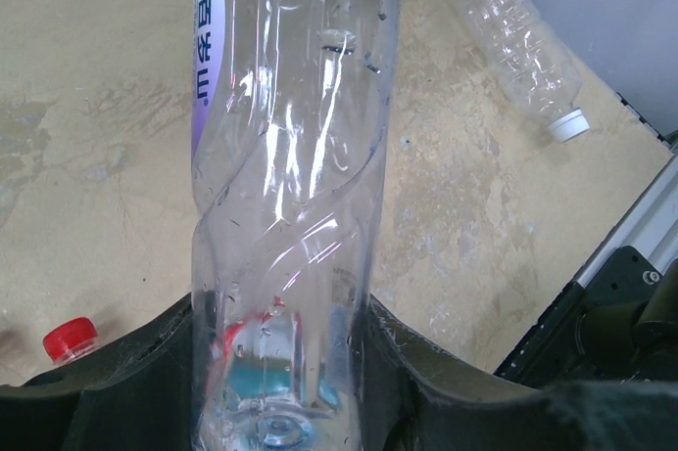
To be level with the bottle at (x=535, y=71), the gripper must still advance 326 mm.
For the fingers to line up with the bottle at (x=535, y=71), the hand should shift 246 mm right.
